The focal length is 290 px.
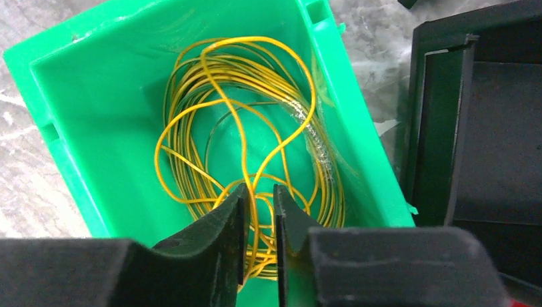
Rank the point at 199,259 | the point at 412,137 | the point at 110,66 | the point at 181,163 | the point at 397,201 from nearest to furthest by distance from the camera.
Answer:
the point at 199,259, the point at 397,201, the point at 110,66, the point at 412,137, the point at 181,163

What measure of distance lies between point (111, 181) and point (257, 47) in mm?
99

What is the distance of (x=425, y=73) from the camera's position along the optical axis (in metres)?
0.144

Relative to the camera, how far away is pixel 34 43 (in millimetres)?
108

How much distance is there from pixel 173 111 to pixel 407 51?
0.145m

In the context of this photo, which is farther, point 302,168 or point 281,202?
point 302,168

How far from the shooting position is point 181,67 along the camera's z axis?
16.3cm

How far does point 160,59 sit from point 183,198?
0.263 ft

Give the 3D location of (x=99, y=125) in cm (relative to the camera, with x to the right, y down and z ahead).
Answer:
(-7.9, -1.3, 13.2)

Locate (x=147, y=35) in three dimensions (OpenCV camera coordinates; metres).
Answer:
(-0.051, -0.049, 0.120)

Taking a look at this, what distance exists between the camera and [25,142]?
197 mm

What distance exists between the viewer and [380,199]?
0.106 m

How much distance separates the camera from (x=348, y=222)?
17.4cm

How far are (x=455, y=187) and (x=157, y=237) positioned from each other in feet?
0.480

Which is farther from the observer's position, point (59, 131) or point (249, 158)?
point (249, 158)

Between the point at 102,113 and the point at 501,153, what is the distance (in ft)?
0.743

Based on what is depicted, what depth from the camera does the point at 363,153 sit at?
0.104 metres

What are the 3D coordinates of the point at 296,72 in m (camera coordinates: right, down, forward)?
(0.014, -0.046, 0.165)

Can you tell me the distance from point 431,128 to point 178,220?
145mm

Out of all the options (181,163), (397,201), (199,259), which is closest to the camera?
(199,259)

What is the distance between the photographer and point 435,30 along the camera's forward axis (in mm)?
138

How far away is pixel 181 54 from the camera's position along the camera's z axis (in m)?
0.152
